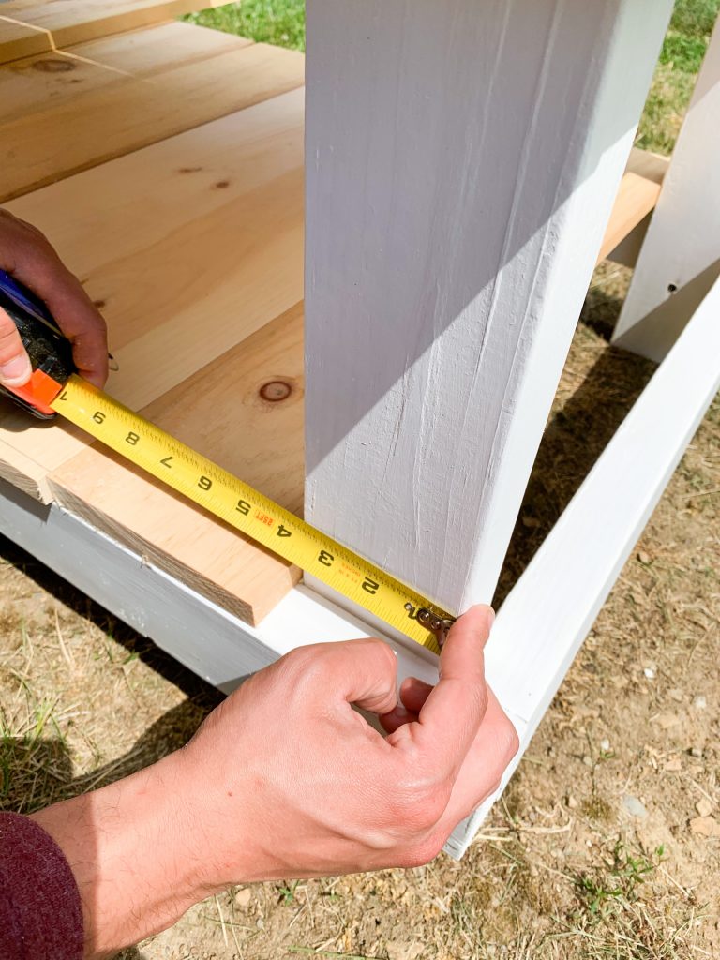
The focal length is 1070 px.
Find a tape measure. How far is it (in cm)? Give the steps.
Location: (250, 513)
Endpoints: (61, 392), (441, 634)
Apparent size = sqrt((441 - 61)^2 + (634 - 392)^2) = 451 px
Real size ≈ 24.5 cm
Distance from the camera = focal length * real size / apparent size = 1070 * 24.5 / 451 = 58.1 cm
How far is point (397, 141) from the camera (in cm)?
39.6
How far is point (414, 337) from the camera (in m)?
0.438
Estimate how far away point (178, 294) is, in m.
0.725
